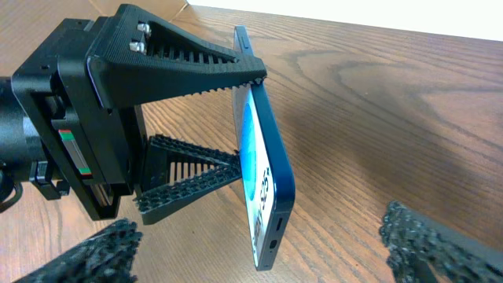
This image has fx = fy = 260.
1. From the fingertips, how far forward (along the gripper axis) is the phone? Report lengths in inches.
0.5
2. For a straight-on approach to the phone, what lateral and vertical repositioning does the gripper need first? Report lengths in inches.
0.3 to the right, then 0.8 up
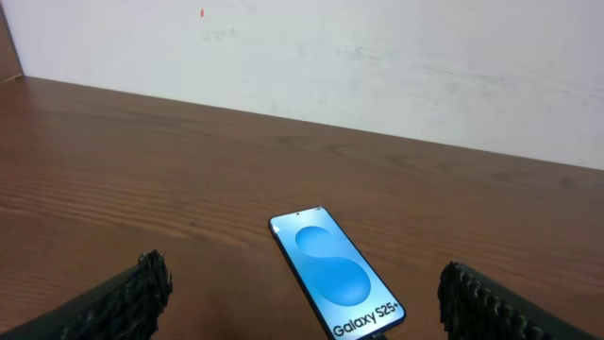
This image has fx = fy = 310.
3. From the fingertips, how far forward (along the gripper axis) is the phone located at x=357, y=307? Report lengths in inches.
4.6
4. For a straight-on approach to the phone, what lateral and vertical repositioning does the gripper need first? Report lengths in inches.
1.8 to the right, then 6.1 down
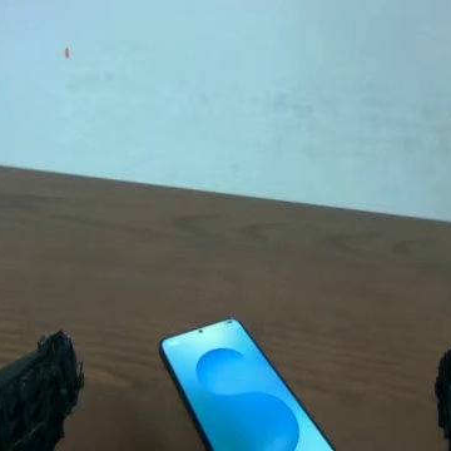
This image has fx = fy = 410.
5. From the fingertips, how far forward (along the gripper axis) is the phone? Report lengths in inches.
5.1
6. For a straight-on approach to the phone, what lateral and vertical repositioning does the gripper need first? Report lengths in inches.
0.3 to the left, then 6.8 down
